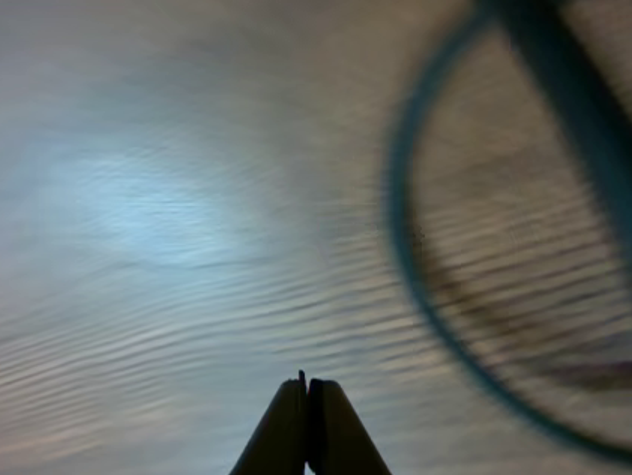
Looking through the camera, pixel (610,381) is about 12.8 cm away.
The z-distance from the camera to pixel (137,314) is 18.1 cm.
In this photo, of pixel (11,459) and pixel (122,293), the one closer to the camera is pixel (122,293).
Pixel (575,360) lies at a distance from pixel (610,381) of about 1.0 cm.
